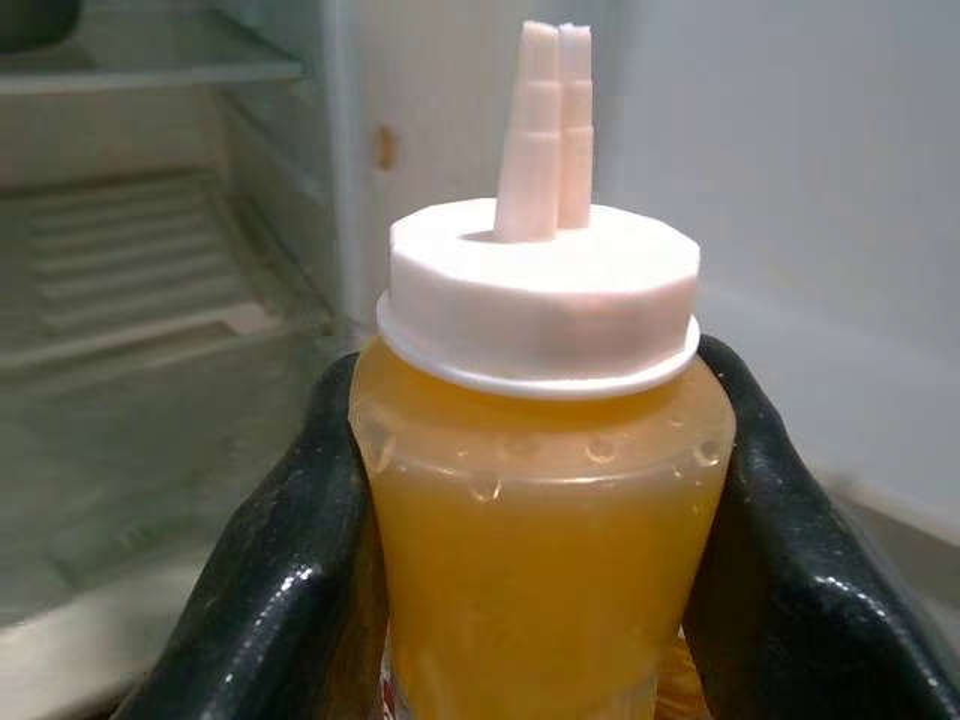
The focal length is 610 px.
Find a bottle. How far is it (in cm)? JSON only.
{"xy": [542, 423], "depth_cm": 5.9}
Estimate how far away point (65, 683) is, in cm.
43.3
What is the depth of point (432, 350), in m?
0.06
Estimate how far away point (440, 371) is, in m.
0.06
